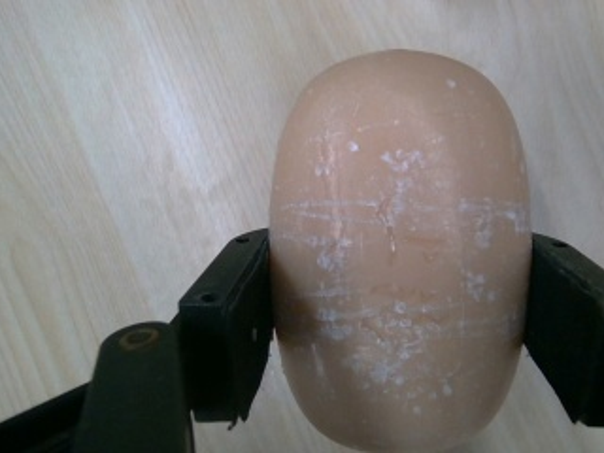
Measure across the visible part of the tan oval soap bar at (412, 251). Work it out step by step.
True size ≈ 5.2 cm
Edges: (270, 251), (529, 251)
Size in pixels = 529 - 270 = 259 px
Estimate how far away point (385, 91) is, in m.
0.077
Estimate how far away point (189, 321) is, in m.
0.066
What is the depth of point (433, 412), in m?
0.078
